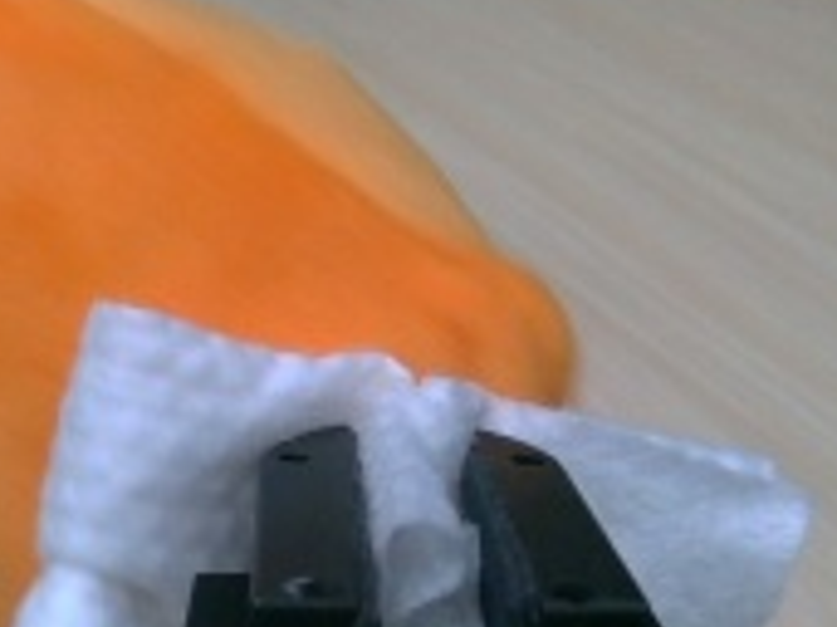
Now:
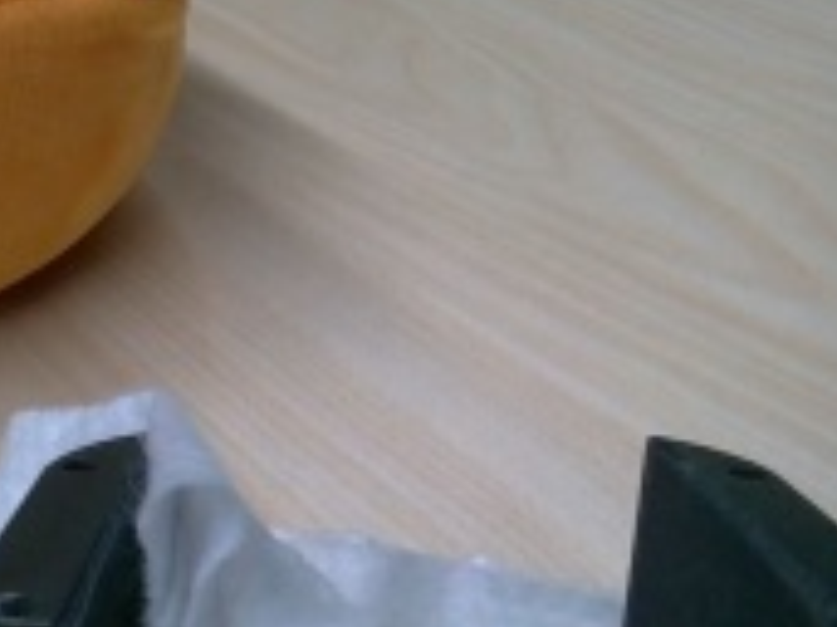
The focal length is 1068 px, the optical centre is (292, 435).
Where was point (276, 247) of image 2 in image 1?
out of view
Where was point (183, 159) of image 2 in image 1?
hidden
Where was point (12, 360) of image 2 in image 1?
out of view
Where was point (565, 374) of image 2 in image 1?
out of view
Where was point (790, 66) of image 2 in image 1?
out of view
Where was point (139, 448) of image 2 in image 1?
on the gripper
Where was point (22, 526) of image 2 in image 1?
on the gripper
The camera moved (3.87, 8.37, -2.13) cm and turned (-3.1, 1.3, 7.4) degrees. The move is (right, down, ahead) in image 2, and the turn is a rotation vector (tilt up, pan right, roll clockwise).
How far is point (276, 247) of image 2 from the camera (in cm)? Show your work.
Same point in image 1: out of view, so can't triangulate
Depth by eye ≈ 21.2 cm
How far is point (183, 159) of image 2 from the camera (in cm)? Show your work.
Same point in image 1: hidden, so can't triangulate
Depth by eye ≈ 23.5 cm
